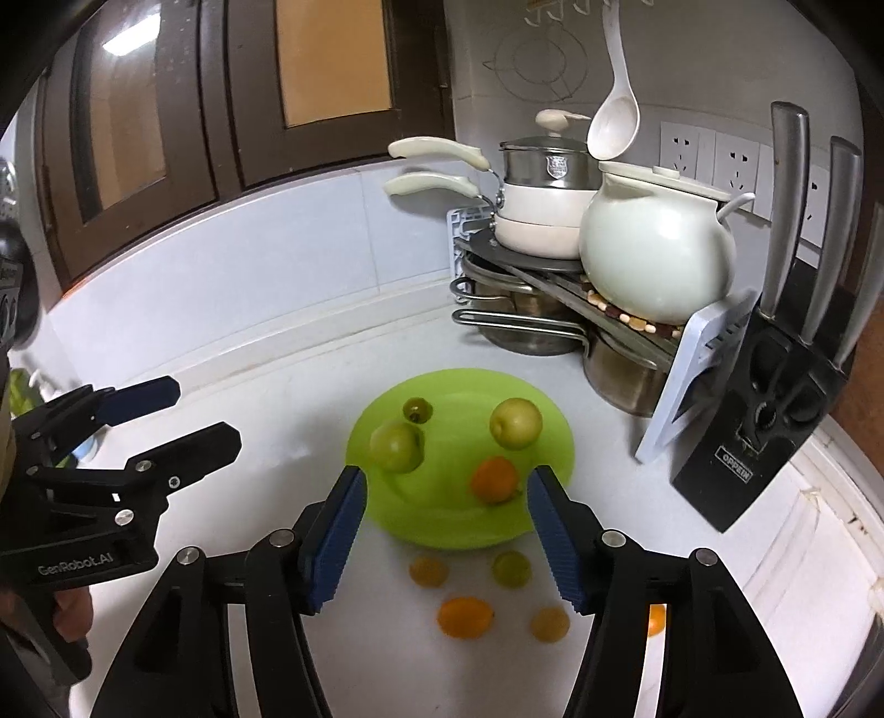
(1) Any idea how wide the green apple near (517, 422) is, in m? Return JSON.
Solution: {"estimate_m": 0.048}
(2) Any idea how wide the green fruit near (397, 442) is, in m? Return JSON.
Solution: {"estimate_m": 0.048}
(3) Report the depth value at the small orange near (464, 617). [m] Return JSON.
Solution: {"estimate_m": 0.190}
(4) Guess how far the lime green plate near (428, 507) is from the lens. [m] Return JSON.
Solution: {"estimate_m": 0.283}
(5) Guess how far the green fruit near (397, 442) is from the lens. [m] Return JSON.
Solution: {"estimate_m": 0.294}
